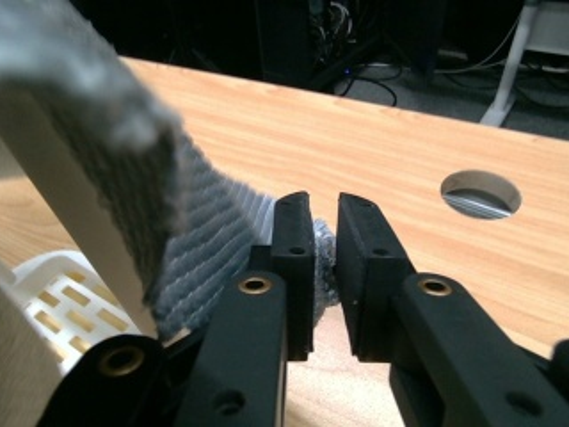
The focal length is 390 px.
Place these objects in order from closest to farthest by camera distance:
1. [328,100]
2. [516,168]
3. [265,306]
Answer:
[265,306]
[516,168]
[328,100]

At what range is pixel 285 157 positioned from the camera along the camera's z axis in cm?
31.1

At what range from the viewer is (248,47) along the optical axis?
58.60 inches

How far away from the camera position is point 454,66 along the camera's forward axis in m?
1.687

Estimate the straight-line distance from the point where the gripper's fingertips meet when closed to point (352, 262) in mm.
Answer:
28

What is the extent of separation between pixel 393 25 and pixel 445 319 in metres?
1.837

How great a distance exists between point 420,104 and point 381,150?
1368mm

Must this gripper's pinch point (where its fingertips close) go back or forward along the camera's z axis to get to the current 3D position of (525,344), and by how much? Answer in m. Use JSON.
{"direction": "forward", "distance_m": 0.068}

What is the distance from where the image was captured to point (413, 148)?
0.299m

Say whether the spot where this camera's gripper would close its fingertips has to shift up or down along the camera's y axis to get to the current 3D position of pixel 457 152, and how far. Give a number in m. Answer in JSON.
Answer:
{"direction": "up", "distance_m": 0.053}

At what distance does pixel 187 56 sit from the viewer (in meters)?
1.398

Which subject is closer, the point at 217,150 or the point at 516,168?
the point at 516,168

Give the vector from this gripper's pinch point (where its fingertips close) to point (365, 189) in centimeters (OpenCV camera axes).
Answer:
(4.7, -2.3, 16.1)

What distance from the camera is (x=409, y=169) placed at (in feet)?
0.923

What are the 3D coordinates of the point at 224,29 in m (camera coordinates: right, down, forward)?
(-0.225, -0.699, 1.464)

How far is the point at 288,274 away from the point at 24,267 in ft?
0.680

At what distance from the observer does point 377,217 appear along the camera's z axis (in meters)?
0.093

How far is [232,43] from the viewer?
1.501 meters

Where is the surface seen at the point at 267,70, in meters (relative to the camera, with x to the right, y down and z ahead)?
(-0.066, -0.564, 1.522)

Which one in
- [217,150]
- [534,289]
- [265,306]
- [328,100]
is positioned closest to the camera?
[265,306]

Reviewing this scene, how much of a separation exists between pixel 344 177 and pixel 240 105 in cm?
15.2

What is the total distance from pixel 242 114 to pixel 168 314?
30.2 centimetres

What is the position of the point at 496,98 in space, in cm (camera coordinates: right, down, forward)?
(75.4, -40.7, 135.0)

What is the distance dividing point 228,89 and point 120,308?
0.898 feet

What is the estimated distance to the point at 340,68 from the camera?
64.35 inches

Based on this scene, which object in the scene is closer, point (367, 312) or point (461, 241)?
point (367, 312)

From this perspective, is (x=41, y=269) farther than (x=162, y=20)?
No
